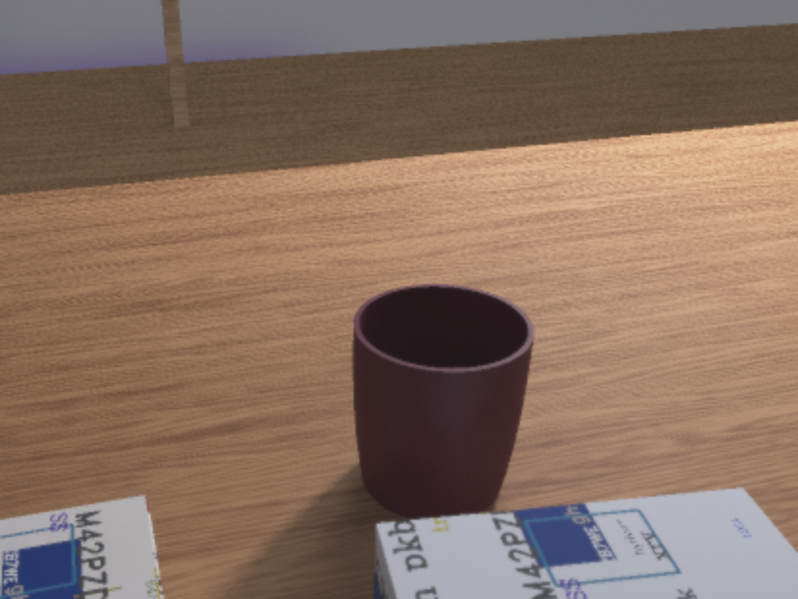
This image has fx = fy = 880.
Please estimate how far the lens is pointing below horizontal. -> About 27 degrees.
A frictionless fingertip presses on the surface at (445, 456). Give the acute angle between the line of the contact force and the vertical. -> About 87 degrees.
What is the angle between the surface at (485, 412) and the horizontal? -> About 89 degrees.
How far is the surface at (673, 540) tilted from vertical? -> About 90 degrees.
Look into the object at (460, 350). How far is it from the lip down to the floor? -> About 3 in.
